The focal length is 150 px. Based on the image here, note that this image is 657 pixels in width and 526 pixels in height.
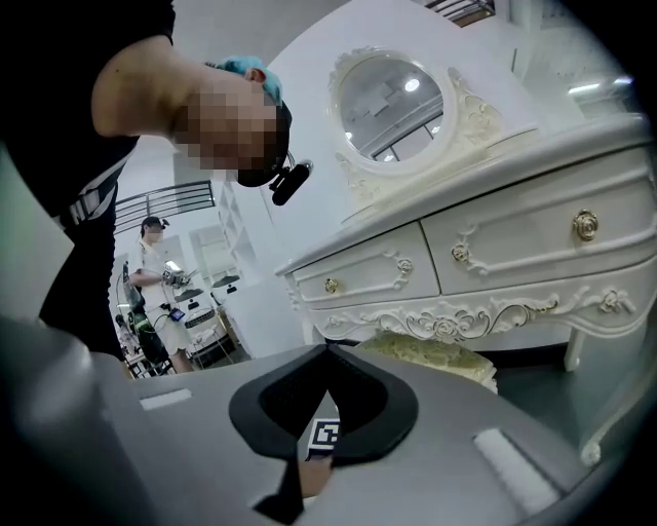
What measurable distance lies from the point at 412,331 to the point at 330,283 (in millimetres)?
197

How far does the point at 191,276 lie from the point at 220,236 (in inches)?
48.32

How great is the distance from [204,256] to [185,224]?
0.921m

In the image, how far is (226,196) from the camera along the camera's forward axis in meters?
1.374

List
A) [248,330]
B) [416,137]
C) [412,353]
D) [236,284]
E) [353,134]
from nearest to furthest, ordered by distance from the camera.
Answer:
[412,353] < [416,137] < [353,134] < [248,330] < [236,284]

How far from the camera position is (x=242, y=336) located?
1.063 meters

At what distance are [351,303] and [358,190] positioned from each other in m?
0.547

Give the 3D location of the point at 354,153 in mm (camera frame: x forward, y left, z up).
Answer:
(607, -124, 517)

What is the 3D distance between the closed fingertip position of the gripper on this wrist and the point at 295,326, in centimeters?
135.4

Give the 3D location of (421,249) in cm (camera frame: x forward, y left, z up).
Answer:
(21.3, -14.3, 2.7)

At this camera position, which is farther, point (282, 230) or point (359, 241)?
point (282, 230)

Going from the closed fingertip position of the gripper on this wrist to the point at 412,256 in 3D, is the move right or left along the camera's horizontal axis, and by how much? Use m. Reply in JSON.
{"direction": "right", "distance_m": 0.141}

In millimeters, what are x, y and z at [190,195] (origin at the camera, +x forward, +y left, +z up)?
(2865, 3378, 1758)

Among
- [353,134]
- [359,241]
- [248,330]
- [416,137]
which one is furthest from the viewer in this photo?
[248,330]

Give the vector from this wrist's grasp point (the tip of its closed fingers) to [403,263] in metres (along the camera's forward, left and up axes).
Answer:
(0.133, -0.133, 0.059)

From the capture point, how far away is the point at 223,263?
3258 mm

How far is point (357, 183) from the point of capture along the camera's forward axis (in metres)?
0.653

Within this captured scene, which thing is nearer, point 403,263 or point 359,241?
point 403,263

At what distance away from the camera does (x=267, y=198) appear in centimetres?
127.4

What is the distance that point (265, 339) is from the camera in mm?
1147

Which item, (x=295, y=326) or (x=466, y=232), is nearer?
(x=466, y=232)

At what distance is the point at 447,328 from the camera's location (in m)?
0.203

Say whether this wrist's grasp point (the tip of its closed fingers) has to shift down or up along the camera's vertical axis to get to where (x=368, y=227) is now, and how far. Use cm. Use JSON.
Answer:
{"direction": "up", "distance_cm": 12.0}

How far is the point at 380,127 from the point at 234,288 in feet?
8.821

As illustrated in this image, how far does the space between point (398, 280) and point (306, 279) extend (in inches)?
10.12

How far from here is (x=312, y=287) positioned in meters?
0.419

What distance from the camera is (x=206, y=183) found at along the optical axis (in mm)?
3127
